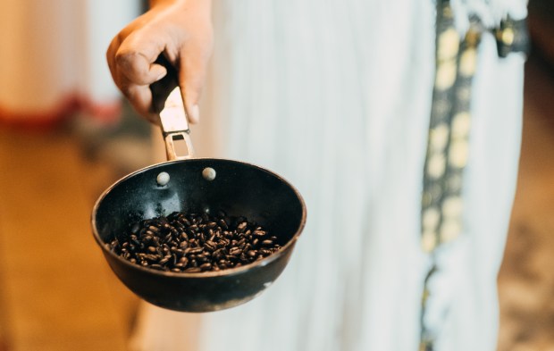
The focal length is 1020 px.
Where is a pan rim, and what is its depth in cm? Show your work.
Position in the image: (201, 273)
Edge pixels: (92, 223), (305, 225)
Size in the image = sqrt((305 - 92)^2 + (225 - 223)^2) = 213 px
Real size: about 16.9 cm
Depth = focal length * real size / size in the image = 1020 * 16.9 / 213 = 80.9 cm
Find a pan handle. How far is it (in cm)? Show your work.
Position in the image: (172, 113)
Edge pixels: (160, 54), (180, 159)
Size in the image = sqrt((180 - 160)^2 + (159 - 54)^2) = 107 px
Real size: about 9.7 cm
Depth = focal length * real size / size in the image = 1020 * 9.7 / 107 = 92.5 cm
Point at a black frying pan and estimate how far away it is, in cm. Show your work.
Position in the image: (198, 196)
Edge pixels: (95, 208), (298, 233)
Size in the image = sqrt((298 - 95)^2 + (233 - 208)^2) = 205 px
Real size: about 18.1 cm
Depth = focal length * real size / size in the image = 1020 * 18.1 / 205 = 90.1 cm
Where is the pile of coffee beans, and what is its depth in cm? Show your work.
Position in the image: (194, 243)
Edge pixels: (106, 245), (276, 239)
Size in the image = sqrt((276 - 106)^2 + (245 - 239)^2) = 170 px
Real size: about 14.5 cm
Depth = focal length * real size / size in the image = 1020 * 14.5 / 170 = 87.0 cm
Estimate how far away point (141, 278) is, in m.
0.803
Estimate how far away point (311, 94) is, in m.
1.058
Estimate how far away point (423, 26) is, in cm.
99.2
